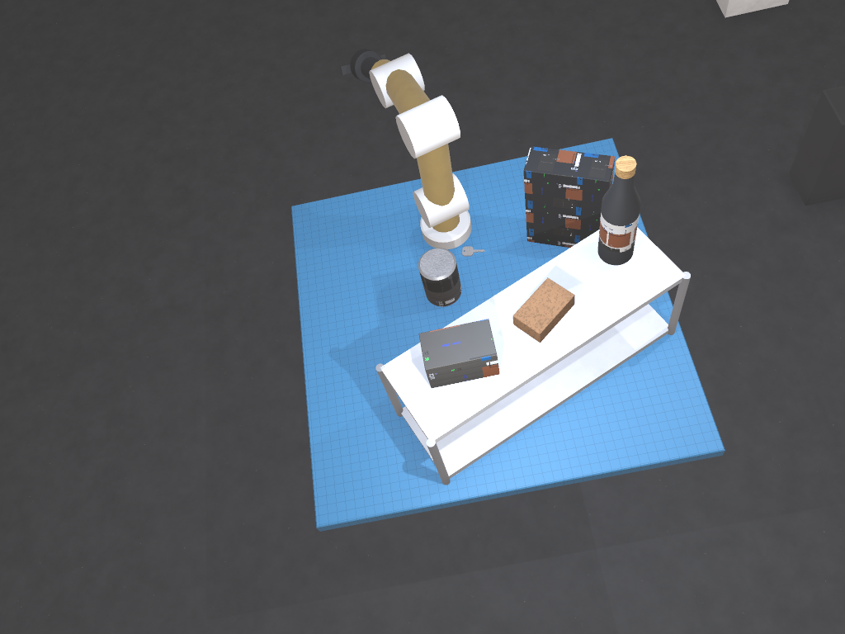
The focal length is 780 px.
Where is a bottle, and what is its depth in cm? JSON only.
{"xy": [620, 215], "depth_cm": 121.8}
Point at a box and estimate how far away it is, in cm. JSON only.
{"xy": [564, 194], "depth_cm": 145.9}
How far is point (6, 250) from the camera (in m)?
2.731
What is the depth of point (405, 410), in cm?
147.0
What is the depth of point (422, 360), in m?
1.306
